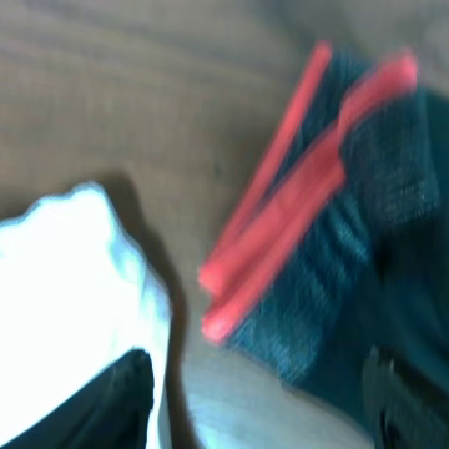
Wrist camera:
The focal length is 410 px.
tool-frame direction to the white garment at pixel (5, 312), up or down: down
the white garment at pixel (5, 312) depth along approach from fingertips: 6.2 cm
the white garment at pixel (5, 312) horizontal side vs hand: left
